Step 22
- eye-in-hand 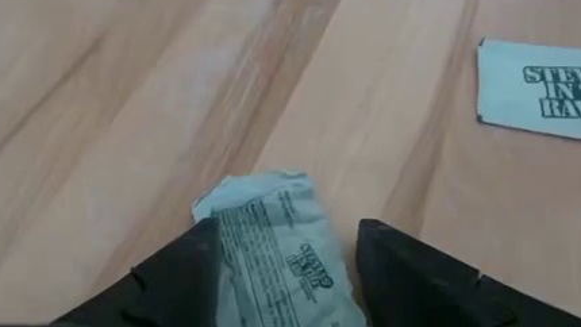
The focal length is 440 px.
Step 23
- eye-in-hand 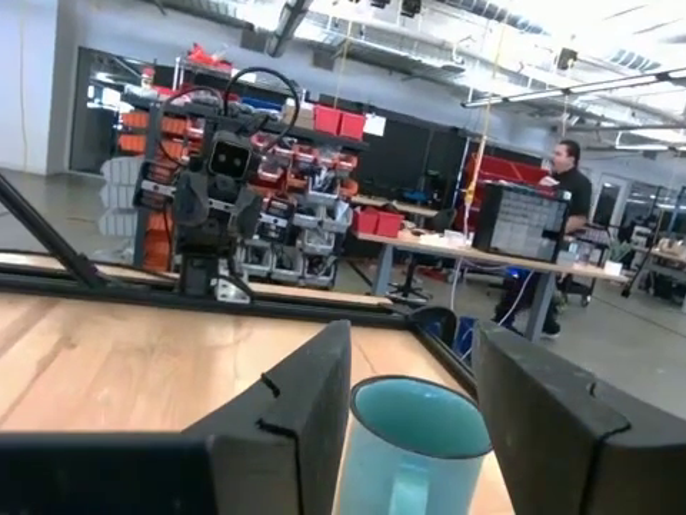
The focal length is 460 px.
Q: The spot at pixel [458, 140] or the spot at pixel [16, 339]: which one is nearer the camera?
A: the spot at pixel [16, 339]
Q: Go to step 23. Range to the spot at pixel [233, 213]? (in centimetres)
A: about 53.3 centimeters
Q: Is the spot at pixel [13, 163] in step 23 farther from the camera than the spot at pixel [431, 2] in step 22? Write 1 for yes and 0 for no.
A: 1
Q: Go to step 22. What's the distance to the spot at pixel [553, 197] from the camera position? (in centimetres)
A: about 10.2 centimeters
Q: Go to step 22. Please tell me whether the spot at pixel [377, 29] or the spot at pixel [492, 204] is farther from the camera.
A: the spot at pixel [377, 29]
